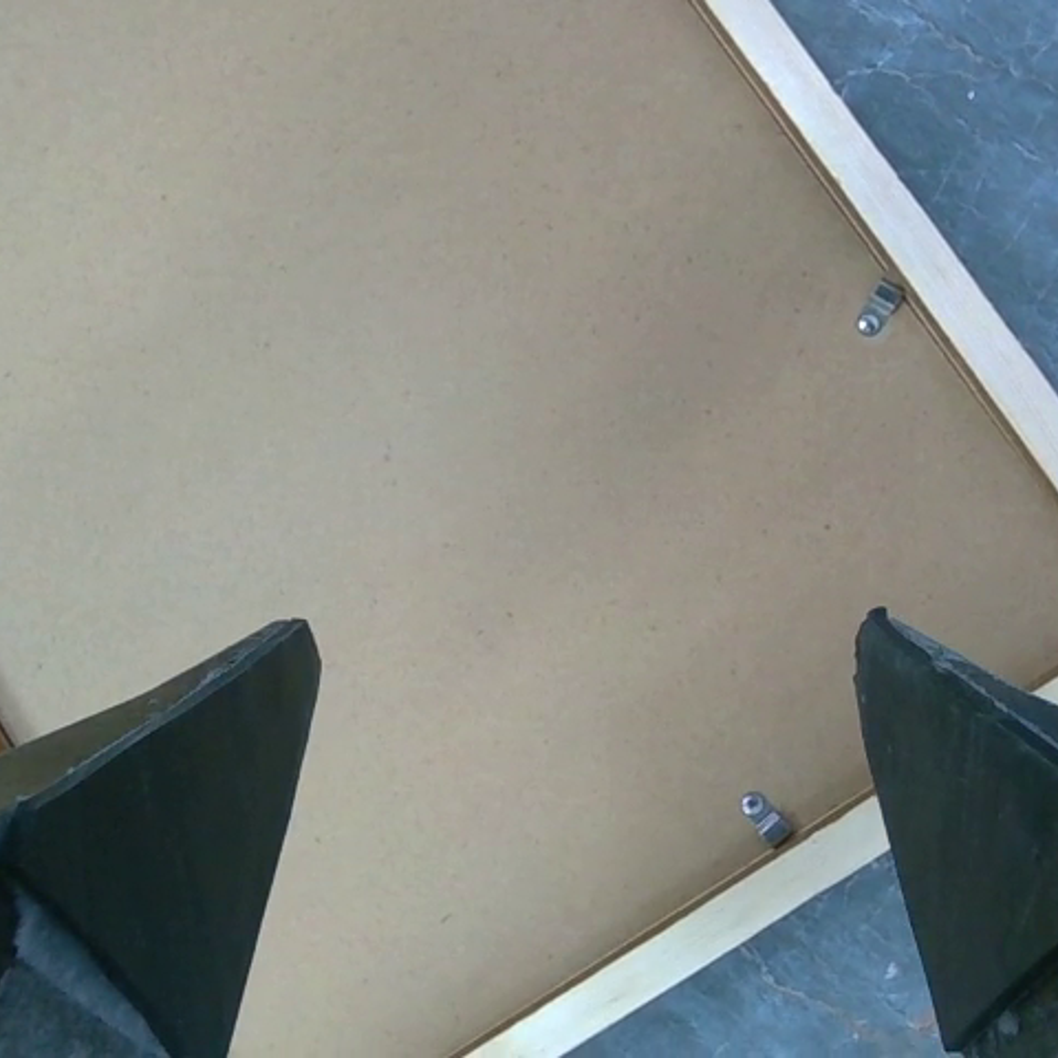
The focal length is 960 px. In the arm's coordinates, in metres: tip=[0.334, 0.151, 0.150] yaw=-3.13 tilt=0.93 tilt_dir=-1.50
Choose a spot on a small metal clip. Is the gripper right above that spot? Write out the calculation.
Small metal clip: pixel (887, 298)
Where the gripper would land: (627, 607)
Offset right in the image ~ 0.077 m
Offset up in the image ~ 0.089 m
Image right, in the arm's axes = (cos(yaw), sin(yaw)) = (cos(-3.13), sin(-3.13)) = (-1.000, -0.012)
Image up, in the arm's axes = (-sin(yaw), cos(yaw)) = (0.012, -1.000)
Move = offset right * image right + offset up * image up = 0.077 * (-1.000, -0.012) + 0.089 * (0.012, -1.000) = (-0.076, -0.090) m
New position = tip + move = (0.334, 0.151) + (-0.076, -0.090) = (0.258, 0.061) m
Distance to move = sqrt((-0.076)**2 + (-0.090)**2) = 0.118 m
Lined up (within 0.02 m)? 0.118 >= 0.02, so no
